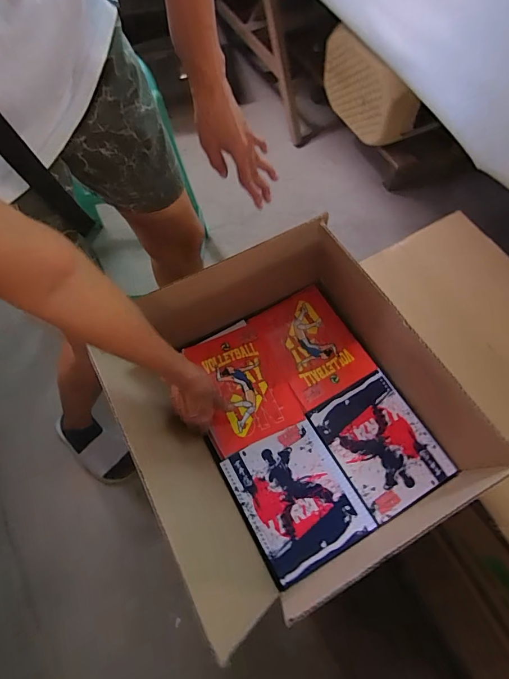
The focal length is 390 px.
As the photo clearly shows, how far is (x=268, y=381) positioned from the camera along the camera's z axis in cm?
67.3

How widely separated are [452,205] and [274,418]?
1092mm

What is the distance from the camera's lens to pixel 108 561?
1.000 m

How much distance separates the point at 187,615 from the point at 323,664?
1.086 feet

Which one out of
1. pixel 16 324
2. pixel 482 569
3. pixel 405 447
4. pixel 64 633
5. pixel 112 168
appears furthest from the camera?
pixel 16 324

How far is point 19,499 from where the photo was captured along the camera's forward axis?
1026mm

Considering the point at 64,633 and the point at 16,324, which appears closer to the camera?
the point at 64,633

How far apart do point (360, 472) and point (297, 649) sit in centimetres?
53.0

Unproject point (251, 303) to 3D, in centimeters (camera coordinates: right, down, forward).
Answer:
(-0.5, -6.7, 72.8)

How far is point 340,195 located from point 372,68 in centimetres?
41.4

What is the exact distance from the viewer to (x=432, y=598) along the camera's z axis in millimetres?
811

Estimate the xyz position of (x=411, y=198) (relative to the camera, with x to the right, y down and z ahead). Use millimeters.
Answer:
(556, -501, 1377)

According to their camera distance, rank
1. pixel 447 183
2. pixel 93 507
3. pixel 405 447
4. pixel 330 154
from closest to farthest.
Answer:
1. pixel 405 447
2. pixel 93 507
3. pixel 447 183
4. pixel 330 154

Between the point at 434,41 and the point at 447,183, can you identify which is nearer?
the point at 434,41

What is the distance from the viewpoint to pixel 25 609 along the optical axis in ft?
3.006

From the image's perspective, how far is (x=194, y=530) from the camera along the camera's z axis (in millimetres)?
481

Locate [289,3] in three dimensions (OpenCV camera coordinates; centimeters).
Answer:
(14.2, -135.7, 156.8)

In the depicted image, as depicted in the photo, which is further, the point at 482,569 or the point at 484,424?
the point at 482,569

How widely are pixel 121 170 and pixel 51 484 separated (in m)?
0.901

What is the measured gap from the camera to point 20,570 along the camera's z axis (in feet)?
3.132

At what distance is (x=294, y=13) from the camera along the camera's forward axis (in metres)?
1.575

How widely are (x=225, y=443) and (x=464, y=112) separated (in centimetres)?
69.6

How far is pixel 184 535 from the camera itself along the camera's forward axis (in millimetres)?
458
